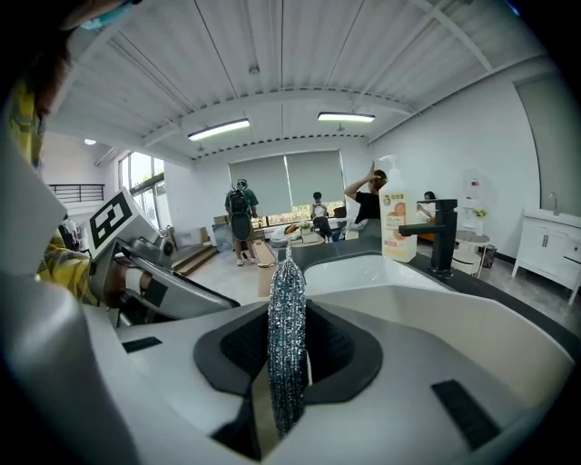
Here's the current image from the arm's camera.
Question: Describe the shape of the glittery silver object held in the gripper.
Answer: Long and narrow with rounded sides

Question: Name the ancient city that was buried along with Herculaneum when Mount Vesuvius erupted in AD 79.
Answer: Pompeii

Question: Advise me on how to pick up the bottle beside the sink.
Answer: Keep it upright and avoid pressing the pump

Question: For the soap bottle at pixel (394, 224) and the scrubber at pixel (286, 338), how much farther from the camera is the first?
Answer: ~26 centimeters

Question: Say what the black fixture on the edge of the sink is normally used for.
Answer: Running water into the sink

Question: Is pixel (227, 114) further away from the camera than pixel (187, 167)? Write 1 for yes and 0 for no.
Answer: 0

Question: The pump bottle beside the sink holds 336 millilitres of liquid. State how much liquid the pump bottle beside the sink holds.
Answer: The pump bottle holds 336 millilitres of liquid.

